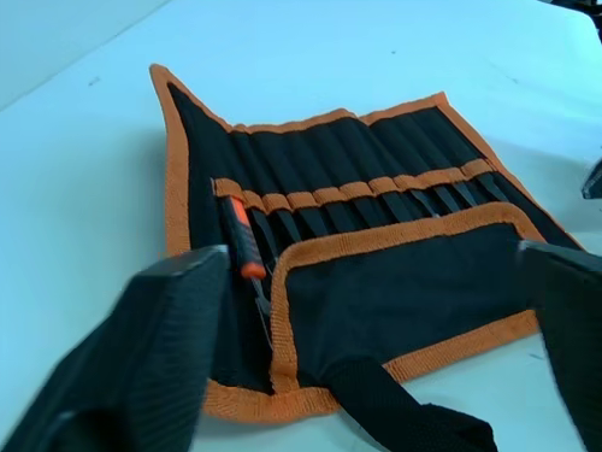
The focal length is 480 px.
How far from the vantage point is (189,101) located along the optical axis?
0.816 feet

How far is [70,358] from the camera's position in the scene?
0.065 metres

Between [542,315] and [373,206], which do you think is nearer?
[542,315]

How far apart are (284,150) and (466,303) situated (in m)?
0.127

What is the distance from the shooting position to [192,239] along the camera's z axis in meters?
0.187

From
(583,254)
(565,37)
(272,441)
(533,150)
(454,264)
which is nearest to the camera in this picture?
(583,254)

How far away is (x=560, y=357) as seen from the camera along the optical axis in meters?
0.082

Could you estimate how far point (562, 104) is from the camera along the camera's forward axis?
365 mm

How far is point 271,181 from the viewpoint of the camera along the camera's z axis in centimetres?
24.3

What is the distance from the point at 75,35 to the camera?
35.2 cm

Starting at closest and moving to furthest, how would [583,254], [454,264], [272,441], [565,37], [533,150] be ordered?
[583,254] → [272,441] → [454,264] → [533,150] → [565,37]

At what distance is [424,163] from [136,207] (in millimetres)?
156

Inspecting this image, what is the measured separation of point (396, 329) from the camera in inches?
7.49

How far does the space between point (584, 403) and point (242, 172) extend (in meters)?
0.193

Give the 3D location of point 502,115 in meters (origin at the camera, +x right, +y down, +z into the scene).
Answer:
(0.146, -0.080, 0.333)

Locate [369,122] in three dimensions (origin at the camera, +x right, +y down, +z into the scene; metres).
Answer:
(0.043, -0.066, 0.299)

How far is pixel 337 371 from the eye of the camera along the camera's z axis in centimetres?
17.5

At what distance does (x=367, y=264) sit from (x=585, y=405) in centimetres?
13.7

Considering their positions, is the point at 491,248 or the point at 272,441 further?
the point at 491,248

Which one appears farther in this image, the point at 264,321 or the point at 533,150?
the point at 533,150

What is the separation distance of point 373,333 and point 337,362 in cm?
2.0

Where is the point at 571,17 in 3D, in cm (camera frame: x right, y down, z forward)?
(33.2, -25.6, 55.1)
